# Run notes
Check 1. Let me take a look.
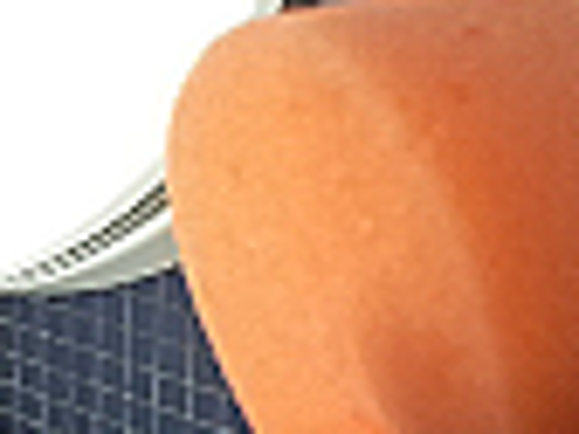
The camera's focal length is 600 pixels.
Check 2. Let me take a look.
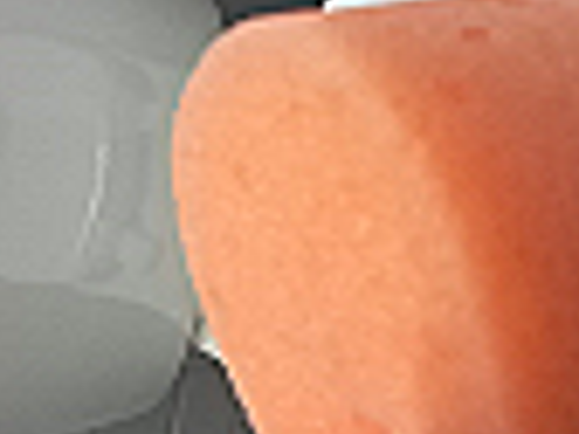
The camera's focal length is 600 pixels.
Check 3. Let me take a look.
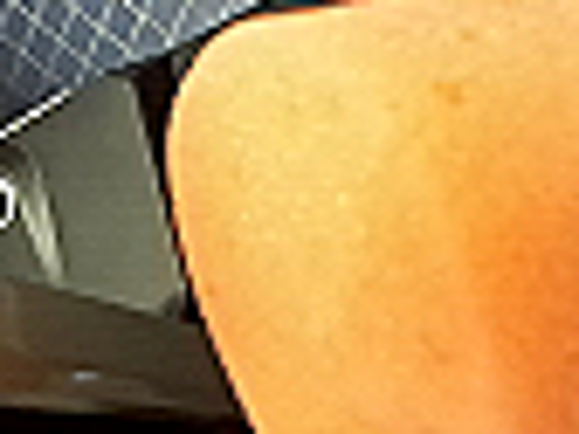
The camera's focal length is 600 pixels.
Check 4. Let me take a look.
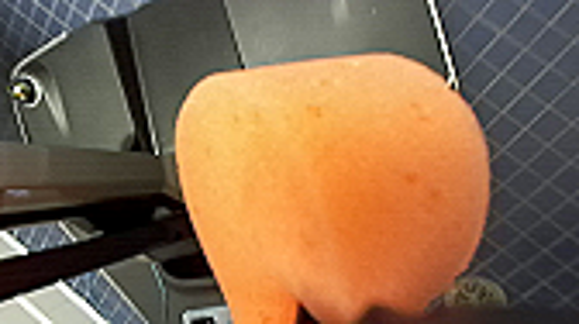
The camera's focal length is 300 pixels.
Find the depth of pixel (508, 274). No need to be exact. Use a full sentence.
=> As far as I can tell, pixel (508, 274) is 646 mm from the camera.
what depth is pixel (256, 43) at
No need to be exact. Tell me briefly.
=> The range from the camera to pixel (256, 43) is 383 mm.
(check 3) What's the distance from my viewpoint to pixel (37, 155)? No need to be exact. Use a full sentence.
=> The estimated depth of pixel (37, 155) from the camera is 544 mm.
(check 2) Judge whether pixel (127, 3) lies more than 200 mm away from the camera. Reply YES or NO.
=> YES
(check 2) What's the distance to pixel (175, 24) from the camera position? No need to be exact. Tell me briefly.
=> The camera is separated from pixel (175, 24) by 426 mm.
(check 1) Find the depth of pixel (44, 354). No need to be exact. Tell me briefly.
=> Pixel (44, 354) has a depth from the camera of 927 mm.
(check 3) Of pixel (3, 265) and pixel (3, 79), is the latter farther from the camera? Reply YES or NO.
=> YES
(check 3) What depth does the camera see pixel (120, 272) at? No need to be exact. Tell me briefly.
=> The camera's distance to pixel (120, 272) comes out to 501 mm.
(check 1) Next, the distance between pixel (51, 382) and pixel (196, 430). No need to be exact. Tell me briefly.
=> Pixel (51, 382) and pixel (196, 430) are 243 mm apart.
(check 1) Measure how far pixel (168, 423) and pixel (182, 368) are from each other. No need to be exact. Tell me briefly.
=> Between pixel (168, 423) and pixel (182, 368), the distance is 88 mm.
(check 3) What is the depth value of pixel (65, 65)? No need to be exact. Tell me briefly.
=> The picture puts pixel (65, 65) at a depth of 871 mm.
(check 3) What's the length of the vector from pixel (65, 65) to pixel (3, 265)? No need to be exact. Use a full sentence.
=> The segment joining pixel (65, 65) and pixel (3, 265) has a length of 392 mm.
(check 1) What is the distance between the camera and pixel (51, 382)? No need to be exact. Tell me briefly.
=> Pixel (51, 382) lies at roughly 933 mm from the camera.
